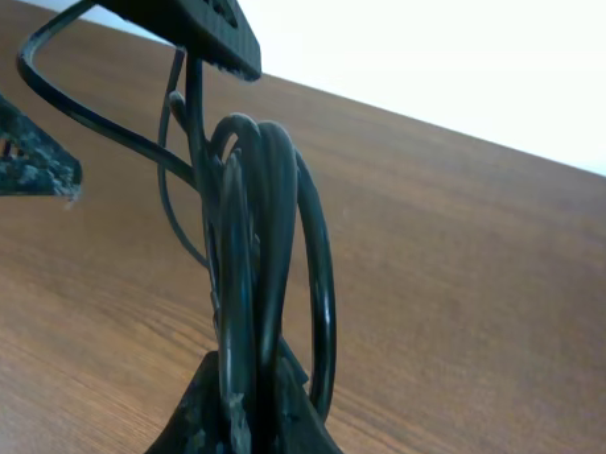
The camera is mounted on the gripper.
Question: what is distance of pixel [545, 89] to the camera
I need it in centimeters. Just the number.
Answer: 53.1

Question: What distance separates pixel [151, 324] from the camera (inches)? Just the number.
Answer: 16.4

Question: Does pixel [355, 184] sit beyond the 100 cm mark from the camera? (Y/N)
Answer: N

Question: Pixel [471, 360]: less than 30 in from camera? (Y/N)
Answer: Y

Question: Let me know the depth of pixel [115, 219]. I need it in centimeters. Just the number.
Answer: 47.9

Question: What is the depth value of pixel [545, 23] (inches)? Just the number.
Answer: 18.8

